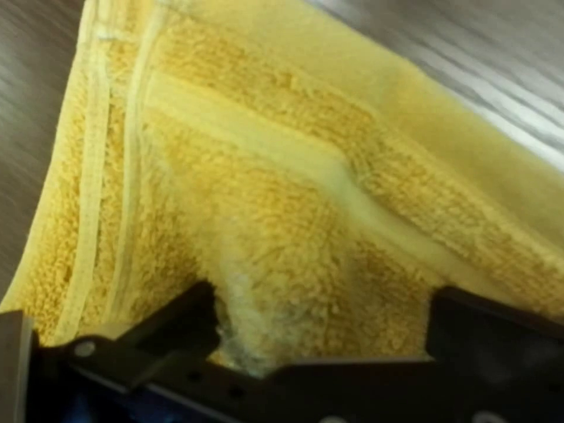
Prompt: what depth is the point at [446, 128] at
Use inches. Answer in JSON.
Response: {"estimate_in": 5.1}

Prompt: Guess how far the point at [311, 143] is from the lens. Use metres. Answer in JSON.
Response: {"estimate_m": 0.129}

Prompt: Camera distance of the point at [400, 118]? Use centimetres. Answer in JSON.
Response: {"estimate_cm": 12.8}

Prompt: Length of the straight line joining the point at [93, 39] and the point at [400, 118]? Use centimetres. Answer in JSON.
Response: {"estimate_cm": 9.6}

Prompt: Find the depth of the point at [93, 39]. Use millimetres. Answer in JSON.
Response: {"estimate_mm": 128}

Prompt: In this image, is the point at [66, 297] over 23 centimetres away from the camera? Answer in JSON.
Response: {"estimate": false}

